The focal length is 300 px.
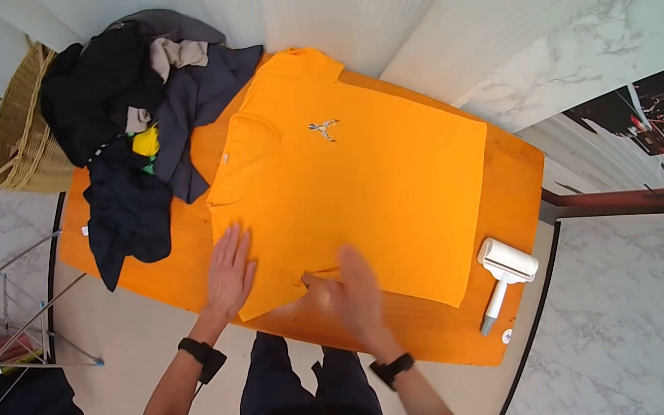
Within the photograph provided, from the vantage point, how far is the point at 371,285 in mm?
498

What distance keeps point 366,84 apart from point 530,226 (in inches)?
20.93

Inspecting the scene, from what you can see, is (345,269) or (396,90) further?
(396,90)

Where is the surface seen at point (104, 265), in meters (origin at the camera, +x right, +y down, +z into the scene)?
(-0.494, 0.108, 0.509)

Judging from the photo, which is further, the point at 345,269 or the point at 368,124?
the point at 368,124

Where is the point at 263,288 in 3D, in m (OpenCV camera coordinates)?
(-0.136, 0.158, 0.574)

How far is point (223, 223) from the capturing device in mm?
579

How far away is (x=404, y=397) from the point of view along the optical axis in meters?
0.408

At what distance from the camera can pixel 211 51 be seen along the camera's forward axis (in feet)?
1.888

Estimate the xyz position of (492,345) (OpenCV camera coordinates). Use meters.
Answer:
(0.400, 0.334, 0.618)

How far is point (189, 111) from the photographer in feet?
1.858

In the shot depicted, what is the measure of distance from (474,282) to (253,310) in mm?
491

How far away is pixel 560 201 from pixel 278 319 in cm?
149.9

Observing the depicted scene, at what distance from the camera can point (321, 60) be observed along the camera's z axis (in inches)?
24.60

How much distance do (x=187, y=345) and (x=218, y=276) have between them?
137 millimetres

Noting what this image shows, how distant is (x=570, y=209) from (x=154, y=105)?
1808mm

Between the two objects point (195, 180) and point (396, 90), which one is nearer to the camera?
point (195, 180)

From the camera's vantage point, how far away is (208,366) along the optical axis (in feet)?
1.439

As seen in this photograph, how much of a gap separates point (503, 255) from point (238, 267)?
0.560m

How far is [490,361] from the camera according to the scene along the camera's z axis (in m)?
0.617

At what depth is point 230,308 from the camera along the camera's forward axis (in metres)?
0.503
